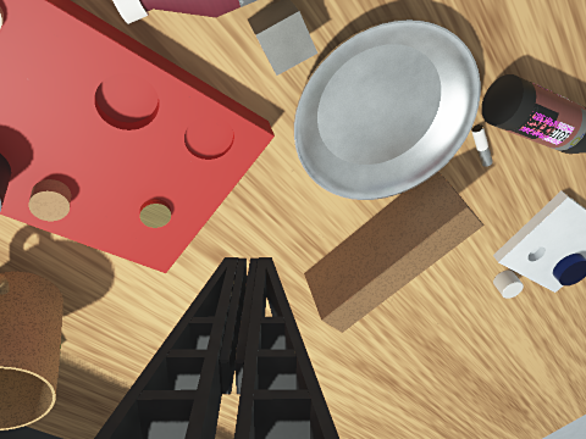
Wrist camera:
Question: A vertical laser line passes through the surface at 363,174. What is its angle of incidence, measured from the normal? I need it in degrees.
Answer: 28

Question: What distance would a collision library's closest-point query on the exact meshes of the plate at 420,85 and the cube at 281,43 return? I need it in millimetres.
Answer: 12

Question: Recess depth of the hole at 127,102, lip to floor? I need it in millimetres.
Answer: 12

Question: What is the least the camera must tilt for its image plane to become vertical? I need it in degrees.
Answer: 49

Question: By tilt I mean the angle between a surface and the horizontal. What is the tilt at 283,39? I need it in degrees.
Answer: 0

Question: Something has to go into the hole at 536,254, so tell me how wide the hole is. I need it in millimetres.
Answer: 22

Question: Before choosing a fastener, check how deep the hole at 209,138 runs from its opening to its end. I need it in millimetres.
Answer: 4

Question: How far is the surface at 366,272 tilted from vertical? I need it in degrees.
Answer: 0

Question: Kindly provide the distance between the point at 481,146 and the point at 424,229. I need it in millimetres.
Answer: 95

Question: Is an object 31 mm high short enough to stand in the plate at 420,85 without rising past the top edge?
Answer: no

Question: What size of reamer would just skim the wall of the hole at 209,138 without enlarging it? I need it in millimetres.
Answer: 36

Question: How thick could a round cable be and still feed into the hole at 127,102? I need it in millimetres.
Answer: 42

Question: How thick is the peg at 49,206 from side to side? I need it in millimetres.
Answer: 26

